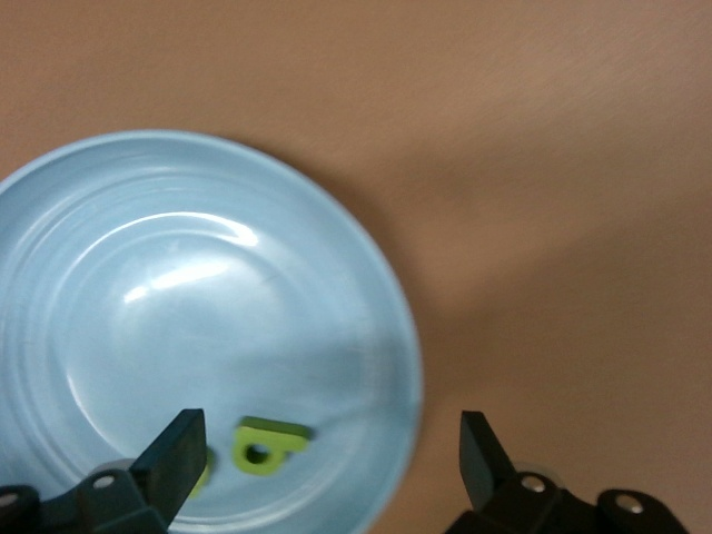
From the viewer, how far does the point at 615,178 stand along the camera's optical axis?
0.181 meters

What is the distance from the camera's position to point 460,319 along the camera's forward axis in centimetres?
19.2

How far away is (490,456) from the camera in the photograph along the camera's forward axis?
119 mm

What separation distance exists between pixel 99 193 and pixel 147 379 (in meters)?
0.084

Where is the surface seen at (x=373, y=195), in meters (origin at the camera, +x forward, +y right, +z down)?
(0.184, 0.006, -0.033)

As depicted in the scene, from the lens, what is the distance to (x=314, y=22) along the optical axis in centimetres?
17.5

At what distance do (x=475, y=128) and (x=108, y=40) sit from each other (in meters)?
0.157

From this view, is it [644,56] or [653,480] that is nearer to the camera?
[644,56]

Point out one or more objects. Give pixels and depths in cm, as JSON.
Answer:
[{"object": "small green letter", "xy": [269, 445], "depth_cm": 19.0}]

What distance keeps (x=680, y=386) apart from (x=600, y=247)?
0.250ft

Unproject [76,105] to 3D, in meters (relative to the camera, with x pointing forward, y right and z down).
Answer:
(0.182, -0.121, -0.071)

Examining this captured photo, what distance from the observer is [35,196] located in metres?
0.169

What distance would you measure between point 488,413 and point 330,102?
15.4 centimetres

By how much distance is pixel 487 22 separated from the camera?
173 millimetres

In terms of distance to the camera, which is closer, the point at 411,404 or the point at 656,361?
the point at 411,404

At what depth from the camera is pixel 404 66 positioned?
17.6 cm

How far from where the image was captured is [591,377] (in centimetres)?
19.5
